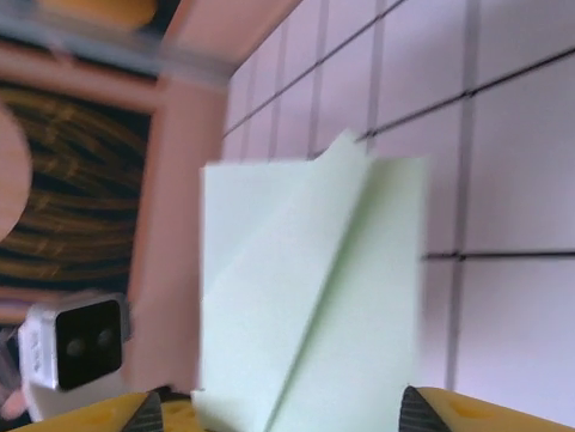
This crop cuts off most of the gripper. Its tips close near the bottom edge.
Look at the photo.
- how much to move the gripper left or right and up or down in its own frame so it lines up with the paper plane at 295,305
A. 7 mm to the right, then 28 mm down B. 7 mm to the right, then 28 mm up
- A.
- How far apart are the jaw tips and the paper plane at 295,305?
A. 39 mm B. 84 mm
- B.
